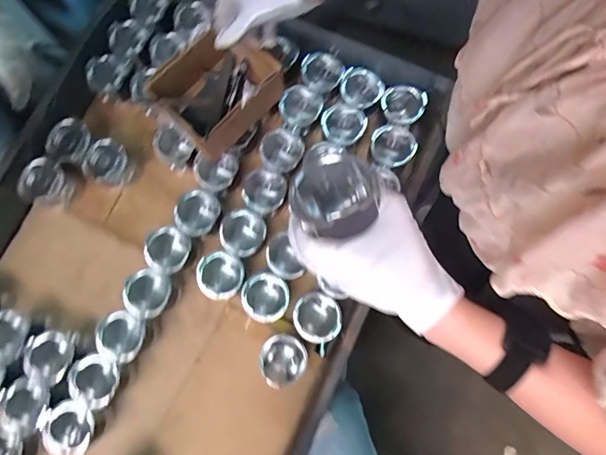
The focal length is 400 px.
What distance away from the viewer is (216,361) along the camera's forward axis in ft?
2.465

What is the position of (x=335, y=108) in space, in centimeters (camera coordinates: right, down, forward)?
(6.4, -23.3, 79.3)

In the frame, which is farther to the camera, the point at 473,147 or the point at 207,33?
the point at 207,33

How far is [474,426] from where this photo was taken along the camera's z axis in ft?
4.240

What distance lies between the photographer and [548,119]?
22.4cm

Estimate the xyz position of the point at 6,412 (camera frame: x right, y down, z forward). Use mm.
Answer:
(-487, 304, 663)

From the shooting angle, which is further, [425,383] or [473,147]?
[425,383]

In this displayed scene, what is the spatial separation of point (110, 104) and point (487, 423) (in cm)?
139.8

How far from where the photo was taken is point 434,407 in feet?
4.243

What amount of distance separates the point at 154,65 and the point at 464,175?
28.39 inches

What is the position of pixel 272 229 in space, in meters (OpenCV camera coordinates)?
(-0.060, 0.004, 0.794)

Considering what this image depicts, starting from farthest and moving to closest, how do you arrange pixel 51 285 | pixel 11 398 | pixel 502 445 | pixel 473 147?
pixel 502 445, pixel 51 285, pixel 11 398, pixel 473 147

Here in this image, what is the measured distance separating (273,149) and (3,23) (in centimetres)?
45.6

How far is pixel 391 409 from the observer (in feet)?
4.154

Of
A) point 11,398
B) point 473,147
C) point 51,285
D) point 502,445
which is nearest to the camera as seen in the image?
point 473,147

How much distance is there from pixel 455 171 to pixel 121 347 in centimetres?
63.5

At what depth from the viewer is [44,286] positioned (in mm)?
773

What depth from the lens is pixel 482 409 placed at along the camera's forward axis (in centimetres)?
130.2

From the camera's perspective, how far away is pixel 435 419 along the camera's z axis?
1.289 m

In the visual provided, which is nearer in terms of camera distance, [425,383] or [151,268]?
[151,268]

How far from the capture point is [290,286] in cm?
75.4

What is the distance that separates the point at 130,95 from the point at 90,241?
303 millimetres

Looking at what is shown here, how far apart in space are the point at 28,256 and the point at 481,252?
0.798 metres
